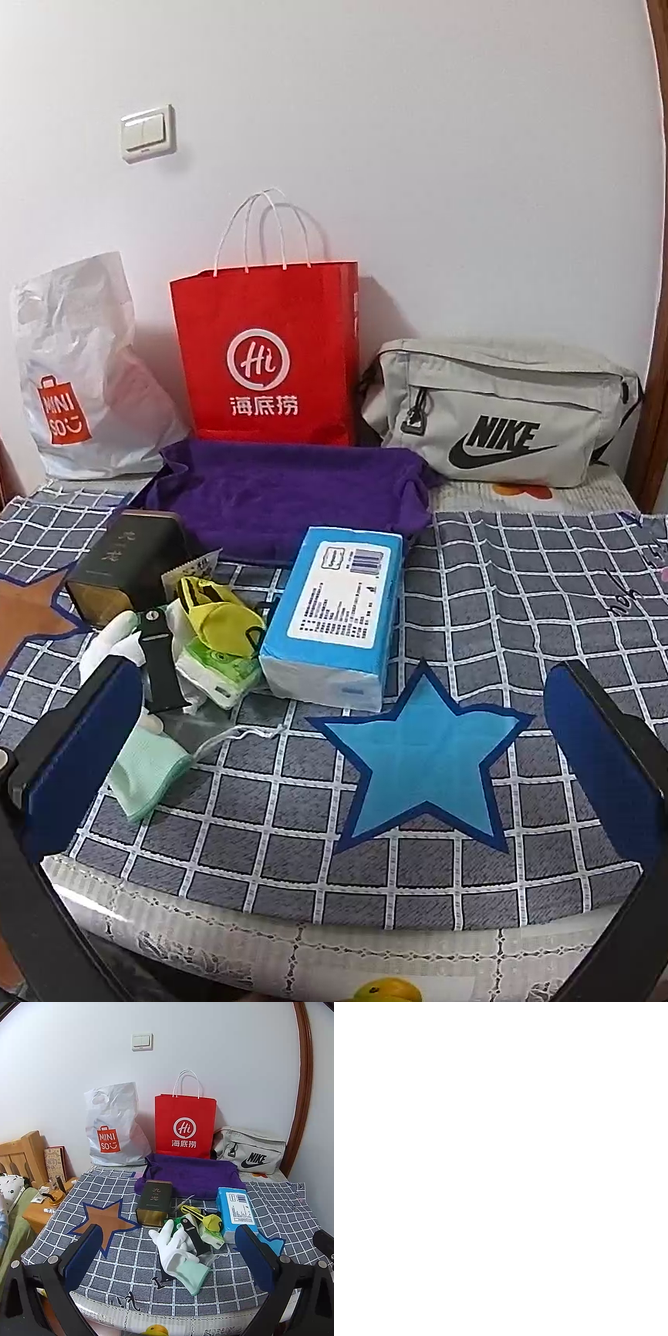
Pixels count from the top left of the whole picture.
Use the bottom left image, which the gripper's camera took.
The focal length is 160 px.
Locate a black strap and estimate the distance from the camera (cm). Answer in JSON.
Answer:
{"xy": [194, 1236], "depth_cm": 29.8}

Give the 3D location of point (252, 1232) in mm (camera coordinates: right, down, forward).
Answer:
(57, 41, 87)

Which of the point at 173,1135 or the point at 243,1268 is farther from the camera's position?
the point at 173,1135

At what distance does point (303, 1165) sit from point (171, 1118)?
707 mm

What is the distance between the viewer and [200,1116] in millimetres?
556

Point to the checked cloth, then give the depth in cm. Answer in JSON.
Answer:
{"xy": [125, 1249], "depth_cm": 31.8}

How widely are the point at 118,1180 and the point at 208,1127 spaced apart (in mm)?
387

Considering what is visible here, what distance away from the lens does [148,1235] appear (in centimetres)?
36.5

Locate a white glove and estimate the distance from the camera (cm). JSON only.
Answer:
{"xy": [174, 1246], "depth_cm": 28.0}

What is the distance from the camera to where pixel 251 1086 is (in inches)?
22.82

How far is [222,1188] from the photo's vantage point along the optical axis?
435 millimetres

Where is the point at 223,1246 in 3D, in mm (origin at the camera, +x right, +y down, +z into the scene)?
(137, 185, 331)

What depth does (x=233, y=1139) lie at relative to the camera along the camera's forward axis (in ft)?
1.971

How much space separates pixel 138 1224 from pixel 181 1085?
1.857 feet

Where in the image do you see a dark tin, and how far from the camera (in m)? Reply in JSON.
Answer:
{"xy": [155, 1201], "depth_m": 0.378}

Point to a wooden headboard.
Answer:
(15, 1156)

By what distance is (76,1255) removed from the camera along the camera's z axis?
0.066 m

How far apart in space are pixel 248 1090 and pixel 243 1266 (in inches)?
27.25

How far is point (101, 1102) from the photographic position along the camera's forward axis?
1.539 feet

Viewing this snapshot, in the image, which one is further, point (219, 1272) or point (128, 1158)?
point (128, 1158)

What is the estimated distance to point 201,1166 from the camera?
0.629 meters

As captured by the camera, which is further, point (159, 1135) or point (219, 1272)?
point (159, 1135)
